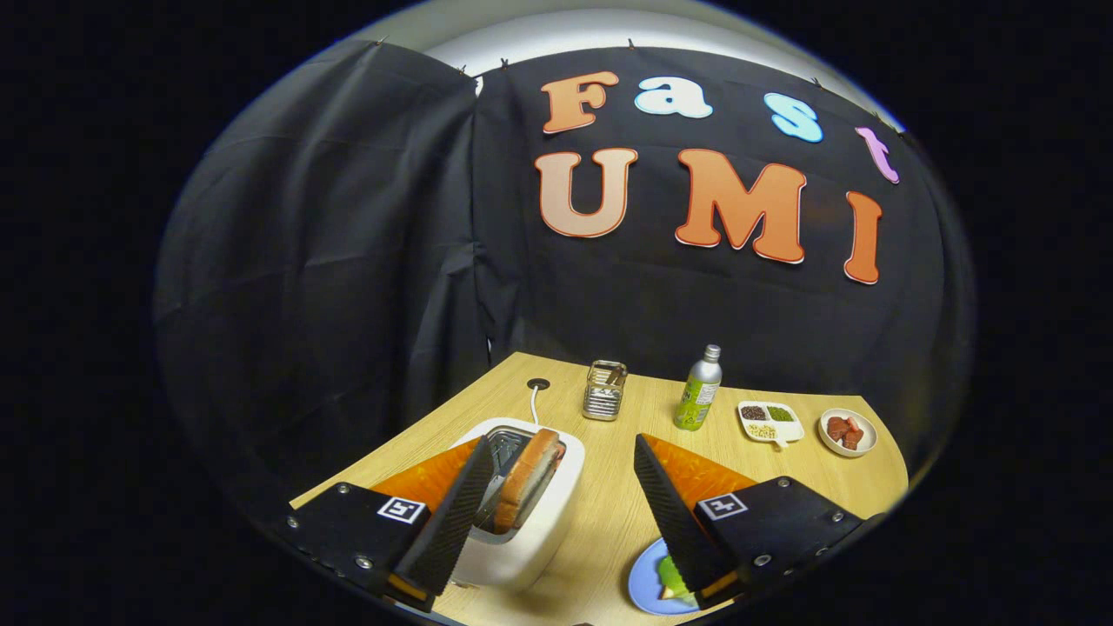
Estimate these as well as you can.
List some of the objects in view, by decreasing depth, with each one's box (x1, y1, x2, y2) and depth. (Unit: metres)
orange letter: [535, 148, 637, 238]; 0.834 m
metal grater: [583, 360, 628, 421]; 0.556 m
orange letter: [676, 150, 806, 264]; 0.520 m
green silver bottle: [674, 344, 723, 430]; 0.466 m
white divided dish: [737, 401, 805, 450]; 0.432 m
bread slice: [494, 429, 559, 534]; 0.188 m

